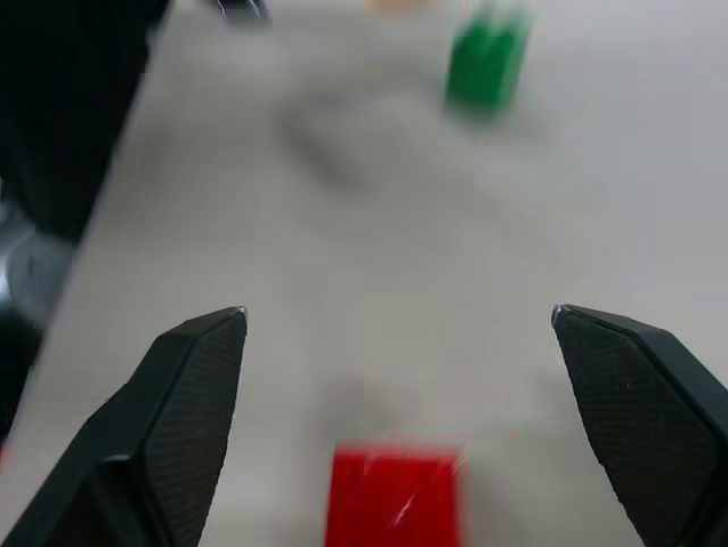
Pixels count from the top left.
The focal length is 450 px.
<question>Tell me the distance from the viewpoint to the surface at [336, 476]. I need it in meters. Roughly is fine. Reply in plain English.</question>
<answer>The surface at [336, 476] sits 0.11 m from the camera.</answer>
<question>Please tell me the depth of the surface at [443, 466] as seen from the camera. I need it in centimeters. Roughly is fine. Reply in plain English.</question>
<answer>The depth of the surface at [443, 466] is 11 cm.</answer>
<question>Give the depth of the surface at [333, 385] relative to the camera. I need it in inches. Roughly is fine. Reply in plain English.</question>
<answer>The surface at [333, 385] sits 6 in from the camera.</answer>
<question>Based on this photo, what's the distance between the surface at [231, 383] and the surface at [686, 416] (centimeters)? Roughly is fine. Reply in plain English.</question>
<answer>A straight line from the surface at [231, 383] to the surface at [686, 416] would be 8 cm long.</answer>
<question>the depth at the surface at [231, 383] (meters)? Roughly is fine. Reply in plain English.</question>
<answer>Seen from the camera, the surface at [231, 383] lies at a depth of 0.09 m.</answer>
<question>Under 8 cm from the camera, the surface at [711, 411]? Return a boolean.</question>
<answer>true</answer>
